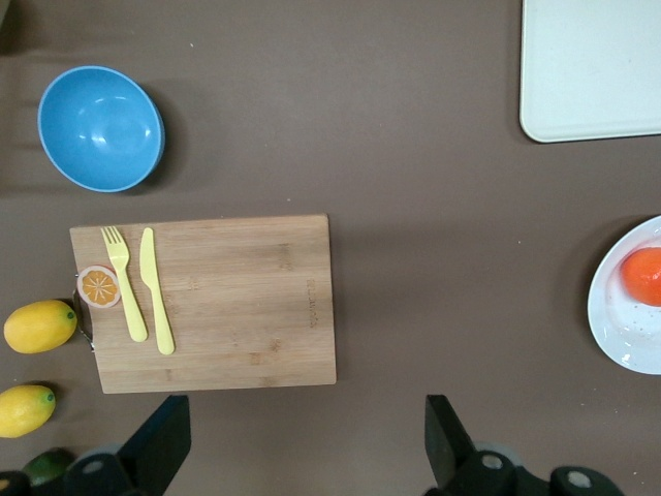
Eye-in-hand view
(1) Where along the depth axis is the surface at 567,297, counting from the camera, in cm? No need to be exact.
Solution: Roughly 54 cm.
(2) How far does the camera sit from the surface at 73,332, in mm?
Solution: Depth: 553 mm.
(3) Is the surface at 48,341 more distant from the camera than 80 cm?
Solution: No
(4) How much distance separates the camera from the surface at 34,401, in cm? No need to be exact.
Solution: It's about 53 cm away.
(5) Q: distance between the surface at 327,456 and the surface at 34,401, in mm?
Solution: Best guess: 412 mm.
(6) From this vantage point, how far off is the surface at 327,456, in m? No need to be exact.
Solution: 0.60 m.
